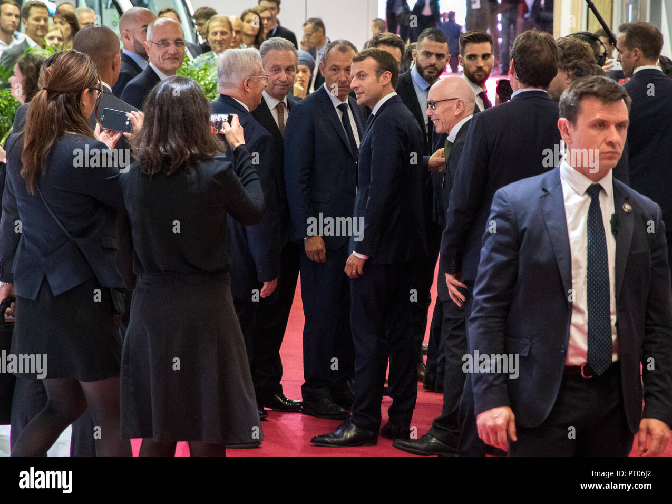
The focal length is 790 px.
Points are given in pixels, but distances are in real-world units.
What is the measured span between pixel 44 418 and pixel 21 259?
538 millimetres

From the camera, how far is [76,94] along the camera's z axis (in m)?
2.63

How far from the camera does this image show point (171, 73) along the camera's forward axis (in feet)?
14.0

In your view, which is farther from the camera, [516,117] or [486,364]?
[516,117]

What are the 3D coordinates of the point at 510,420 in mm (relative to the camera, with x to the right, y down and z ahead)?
(432, 417, 1955)

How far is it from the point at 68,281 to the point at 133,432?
53 cm

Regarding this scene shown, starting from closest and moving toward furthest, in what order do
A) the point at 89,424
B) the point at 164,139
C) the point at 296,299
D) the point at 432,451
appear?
the point at 164,139 < the point at 89,424 < the point at 432,451 < the point at 296,299

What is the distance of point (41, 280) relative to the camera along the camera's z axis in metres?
2.59

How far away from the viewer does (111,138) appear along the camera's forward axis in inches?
117

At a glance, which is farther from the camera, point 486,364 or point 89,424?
point 89,424

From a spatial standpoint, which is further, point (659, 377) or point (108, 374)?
point (108, 374)

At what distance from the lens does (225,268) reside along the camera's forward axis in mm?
2492

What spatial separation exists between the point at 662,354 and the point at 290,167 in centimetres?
233

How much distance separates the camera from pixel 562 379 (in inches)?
76.8

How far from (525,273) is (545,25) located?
9.79m

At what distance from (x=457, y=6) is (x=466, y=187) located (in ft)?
27.6

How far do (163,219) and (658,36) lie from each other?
11.4 feet

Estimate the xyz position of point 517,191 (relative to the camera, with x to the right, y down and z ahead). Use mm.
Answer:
(475, -159, 2069)

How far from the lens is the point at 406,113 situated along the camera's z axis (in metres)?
3.55

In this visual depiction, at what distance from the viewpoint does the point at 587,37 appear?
174 inches

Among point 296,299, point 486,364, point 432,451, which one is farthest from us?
point 296,299

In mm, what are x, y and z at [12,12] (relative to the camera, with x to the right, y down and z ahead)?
(-2783, -2064, 6818)

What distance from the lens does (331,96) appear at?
4.05m
